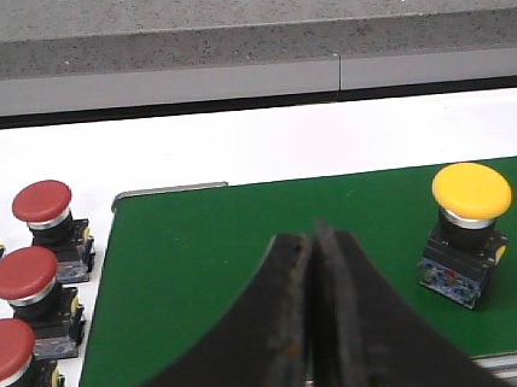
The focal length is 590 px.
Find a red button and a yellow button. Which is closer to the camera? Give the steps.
Red button: pixel (40, 203), depth ≈ 39.7 cm
Yellow button: pixel (472, 191), depth ≈ 29.6 cm
Depths: 29.6 < 39.7
Closer: yellow button
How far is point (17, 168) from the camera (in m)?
0.540
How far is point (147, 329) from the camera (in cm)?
32.6
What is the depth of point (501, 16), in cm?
55.6
